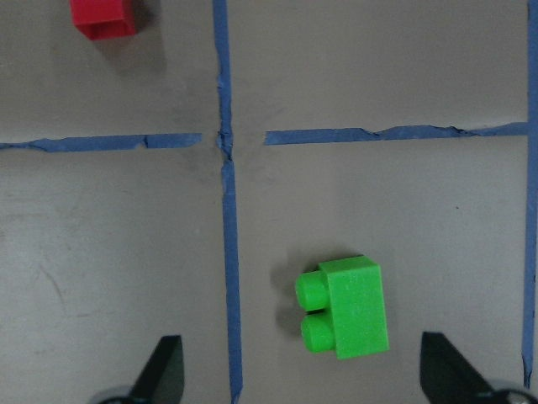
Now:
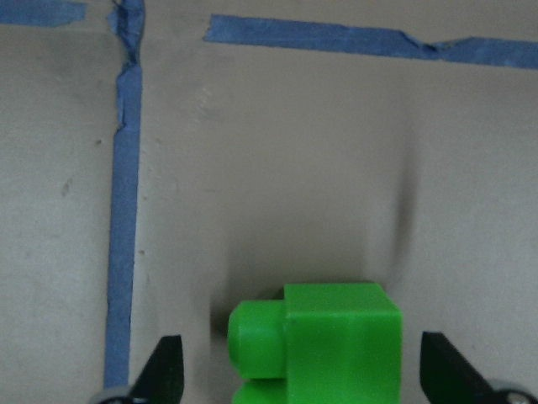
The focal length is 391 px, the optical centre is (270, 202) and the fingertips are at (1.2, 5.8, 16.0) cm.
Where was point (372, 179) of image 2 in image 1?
[355, 203]
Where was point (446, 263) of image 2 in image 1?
[398, 240]
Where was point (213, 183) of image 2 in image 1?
[275, 215]
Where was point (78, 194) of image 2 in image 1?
[205, 230]
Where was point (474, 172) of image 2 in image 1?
[405, 192]
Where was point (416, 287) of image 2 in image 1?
[384, 254]
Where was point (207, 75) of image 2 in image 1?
[267, 162]
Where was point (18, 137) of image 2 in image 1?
[169, 204]
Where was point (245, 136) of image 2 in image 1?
[290, 190]
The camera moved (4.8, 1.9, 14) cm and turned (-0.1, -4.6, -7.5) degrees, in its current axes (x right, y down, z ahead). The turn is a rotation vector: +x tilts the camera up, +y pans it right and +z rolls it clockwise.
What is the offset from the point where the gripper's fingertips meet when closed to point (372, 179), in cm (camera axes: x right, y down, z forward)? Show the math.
Same point in image 1: (355, 203)
Lens distortion: small
With the camera's turn undone = (355, 203) rotated by (0.1, 4.6, 7.5) degrees = (388, 216)
Disparity in y = 216 − 179 = 37 px
Pixels from centre = 216 − 202 = 14 px
Depth = (focal length × move down − pixels from centre × move ahead) ÷ disparity = (391 × 1.9 − 14 × 14) ÷ 37 = (742.9 − 196) ÷ 37 = 546.9 ÷ 37 = 14.8 cm
Right of the camera = (x − centre x) × depth ÷ focal length = (372 − 270) × 14.8 ÷ 391 = 3.9 cm
Down from the camera = (y − centre y) × depth ÷ focal length = (179 − 202) × 14.8 ÷ 391 = -0.9 cm
From the fingertips = (right, down, depth) − fingertips = (3.9, -0.9, 14.8) − (1.2, 5.8, 16.0) = (2.7, -6.7, -1.2) cm
Is that point where the fingertips would close? no
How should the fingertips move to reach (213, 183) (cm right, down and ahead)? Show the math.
Same point in image 1: (275, 215)
Lens distortion: small
With the camera's turn undone = (275, 215) rotated by (0.1, 4.6, 7.5) degrees = (305, 217)
Disparity in x = 305 − 213 = 92 px
Pixels from centre = 305 − 270 = 35 px
Depth = (focal length × move right − pixels from centre × move ahead) ÷ disparity = (391 × 4.8 − 35 × 14) ÷ 92 = (1876.8 − 490) ÷ 92 = 1386.8 ÷ 92 = 15.1 cm
Right of the camera = (x − centre x) × depth ÷ focal length = (213 − 270) × 15.1 ÷ 391 = -2.2 cm
Down from the camera = (y − centre y) × depth ÷ focal length = (183 − 202) × 15.1 ÷ 391 = -0.7 cm
From the fingertips = (right, down, depth) − fingertips = (-2.2, -0.7, 15.1) − (1.2, 5.8, 16.0) = (-3.4, -6.5, -0.9) cm
Is that point where the fingertips would close? no
